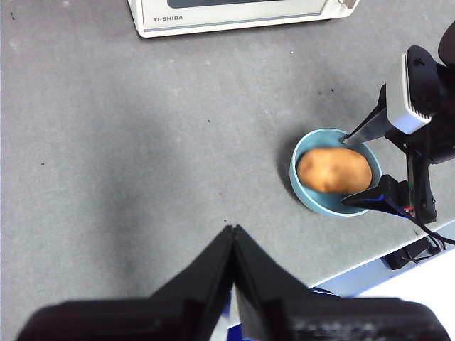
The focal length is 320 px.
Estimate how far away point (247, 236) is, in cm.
11.9
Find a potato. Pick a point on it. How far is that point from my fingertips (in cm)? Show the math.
Where the fingertips would meet: at (235, 248), depth: about 12.3 cm
Potato: at (325, 170), depth: about 40.4 cm
Forward = object depth - fingertip depth = 40.4 - 12.3 = 28.1 cm
Right of the fingertips: about 11.5 cm
Down from the fingertips: about -3.1 cm
Total distance = sqrt(forward^2 + right^2 + down^2) = sqrt(28.1^2 + 11.5^2 + (-3.1)^2) = 30.5 cm
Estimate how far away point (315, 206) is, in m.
0.401
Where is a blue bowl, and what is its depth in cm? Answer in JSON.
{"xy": [325, 204], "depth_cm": 42.7}
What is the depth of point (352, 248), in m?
0.430
